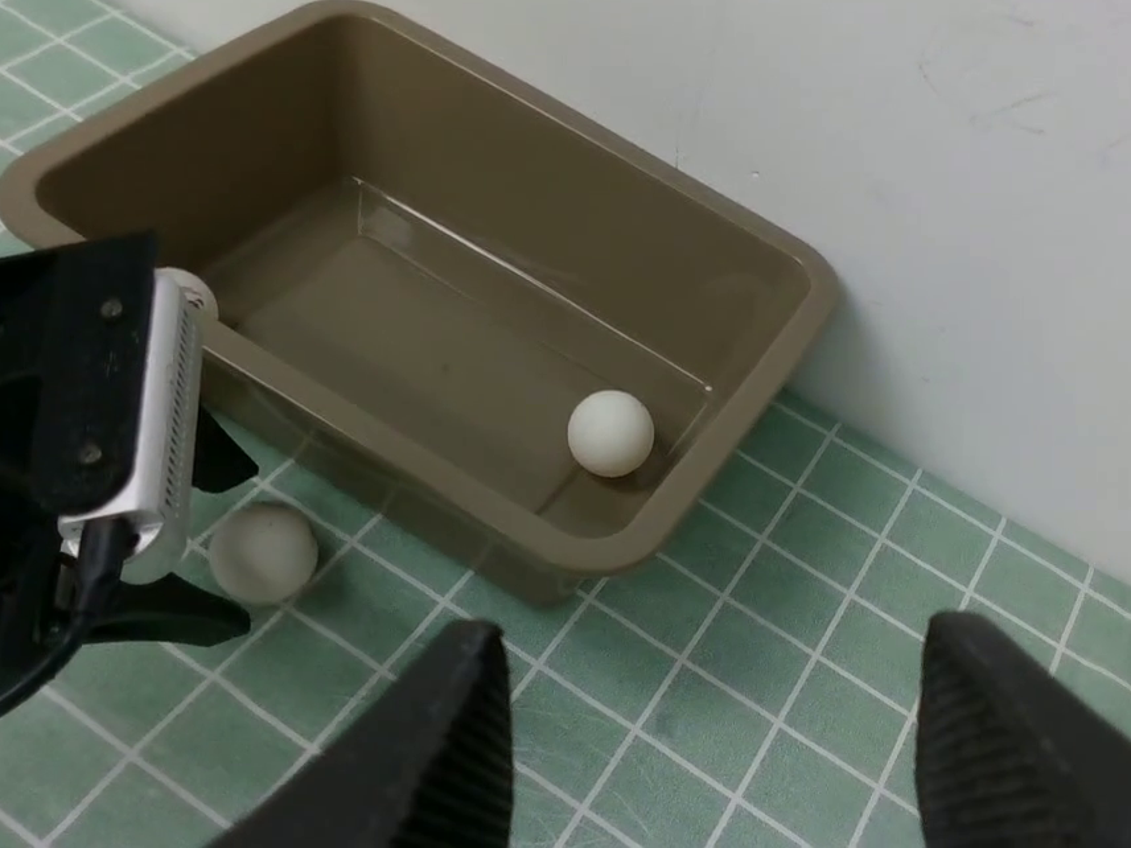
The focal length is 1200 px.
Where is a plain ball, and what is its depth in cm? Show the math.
Location: (608, 429)
Edges: (611, 390), (611, 477)
Size in the image = 477 - 390 = 87 px
Real size ≈ 4.0 cm
Depth = focal length * real size / size in the image = 1200 * 4.0 / 87 = 55.2 cm
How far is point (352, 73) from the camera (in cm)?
61.3
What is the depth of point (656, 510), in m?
0.452
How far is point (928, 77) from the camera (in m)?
0.501
